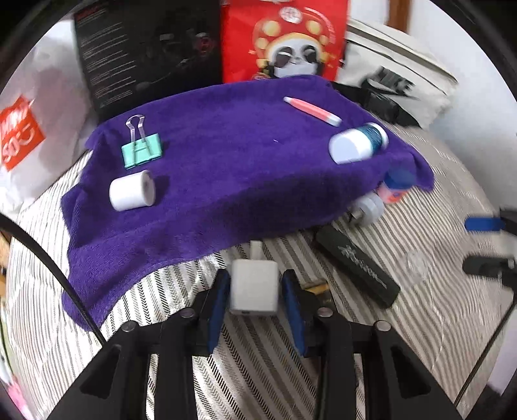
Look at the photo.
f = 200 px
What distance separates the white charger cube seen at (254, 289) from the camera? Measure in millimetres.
101 millimetres.
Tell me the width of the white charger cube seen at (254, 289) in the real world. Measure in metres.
0.026 metres.
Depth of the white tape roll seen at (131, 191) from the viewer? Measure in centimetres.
13.0 centimetres.
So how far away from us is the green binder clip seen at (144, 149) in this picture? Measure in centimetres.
17.3 centimetres.
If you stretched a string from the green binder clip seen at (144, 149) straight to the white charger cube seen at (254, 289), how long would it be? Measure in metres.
0.176 metres.
